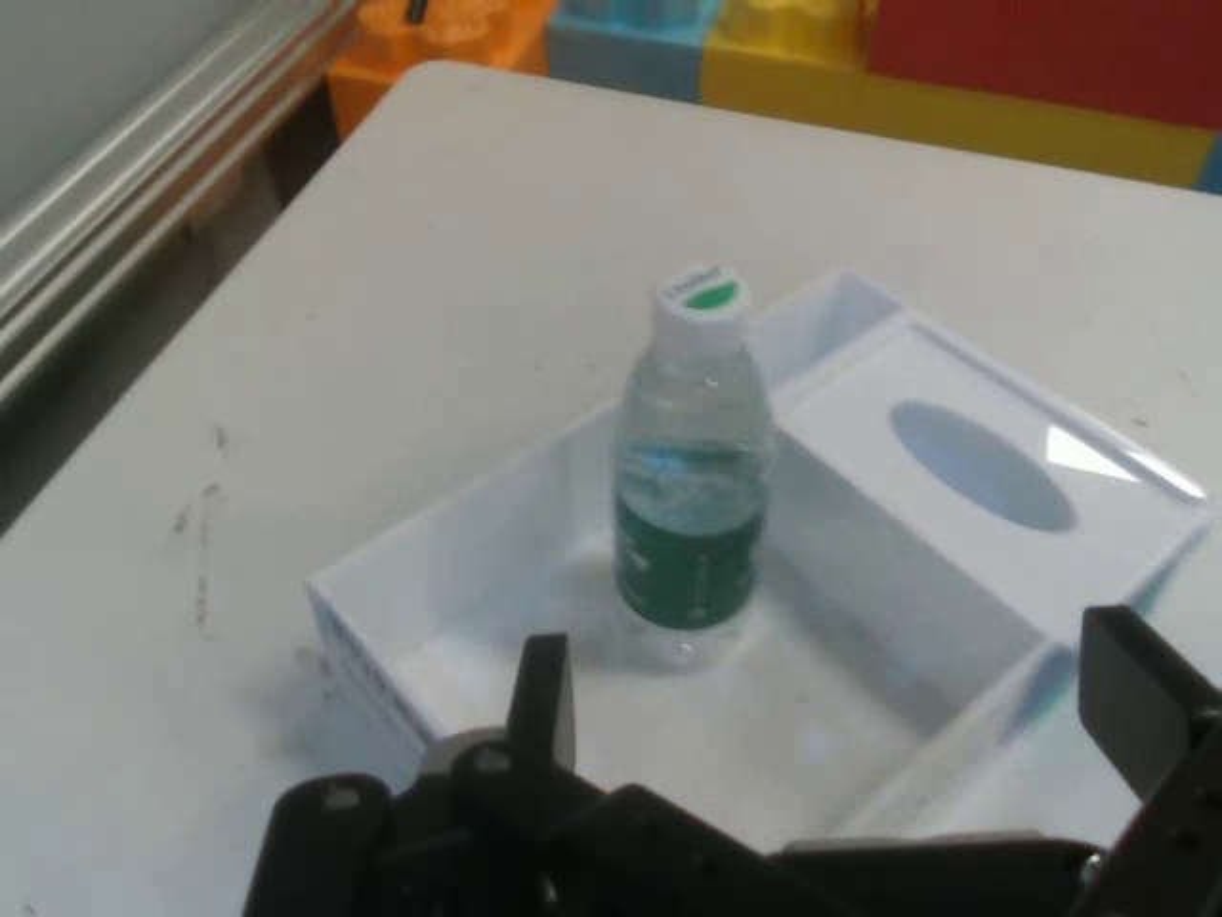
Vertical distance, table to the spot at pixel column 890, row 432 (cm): 7
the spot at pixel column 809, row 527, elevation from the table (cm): 3
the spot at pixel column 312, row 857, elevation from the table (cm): 31
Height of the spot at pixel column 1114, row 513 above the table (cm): 8
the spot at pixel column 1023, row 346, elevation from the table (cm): 0
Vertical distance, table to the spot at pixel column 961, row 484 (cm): 7
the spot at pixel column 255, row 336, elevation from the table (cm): 0
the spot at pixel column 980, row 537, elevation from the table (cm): 8
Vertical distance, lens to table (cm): 42
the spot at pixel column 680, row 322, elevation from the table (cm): 18
